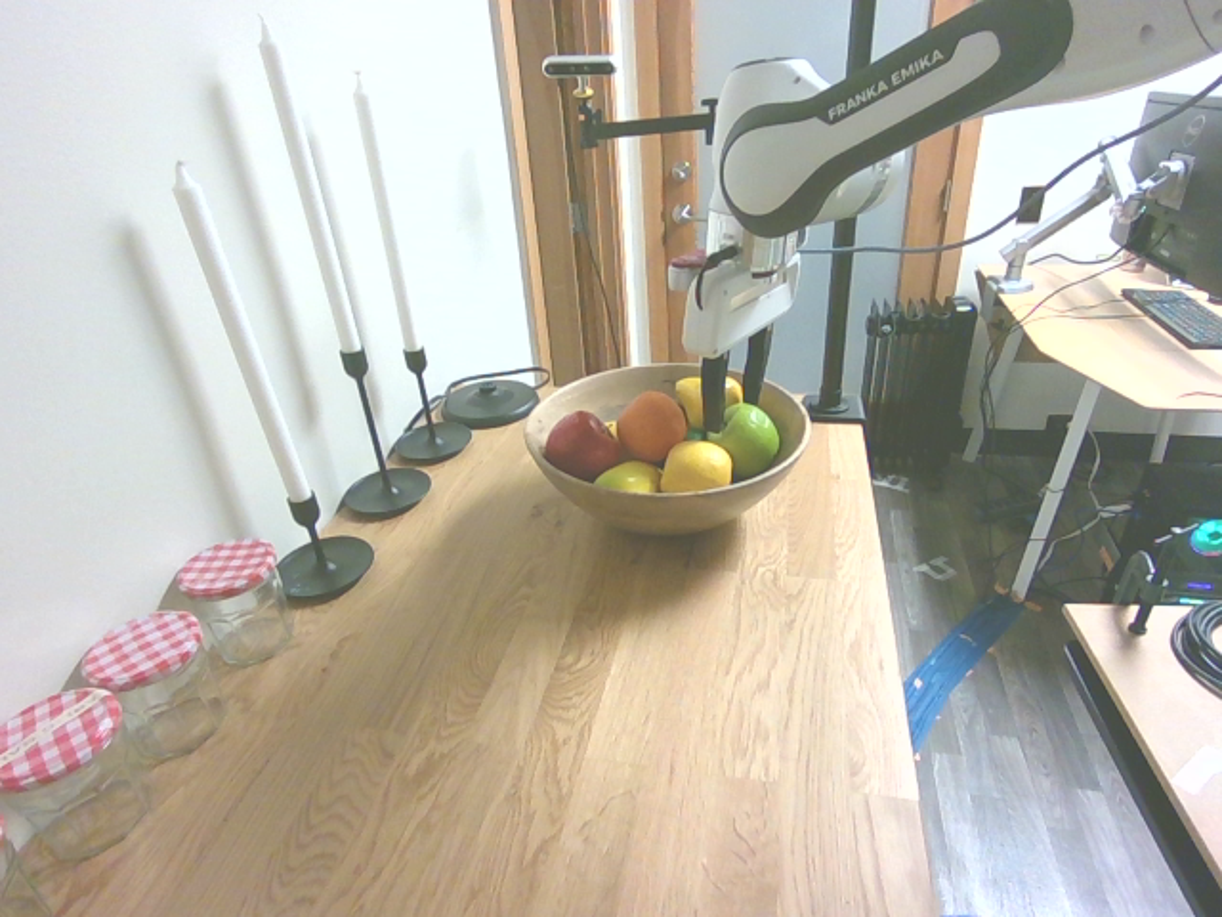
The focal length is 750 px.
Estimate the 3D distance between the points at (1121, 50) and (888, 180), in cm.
19.5
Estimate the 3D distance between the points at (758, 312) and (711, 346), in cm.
10.0
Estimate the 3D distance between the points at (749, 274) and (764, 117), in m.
0.18
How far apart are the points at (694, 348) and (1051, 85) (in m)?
0.34
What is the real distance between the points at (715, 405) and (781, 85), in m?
0.30
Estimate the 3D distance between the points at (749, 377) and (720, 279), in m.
0.19
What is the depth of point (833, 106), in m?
0.52
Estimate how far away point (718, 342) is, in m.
0.71
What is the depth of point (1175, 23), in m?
0.43
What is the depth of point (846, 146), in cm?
52.7
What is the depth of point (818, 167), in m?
0.54
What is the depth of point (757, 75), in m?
0.64
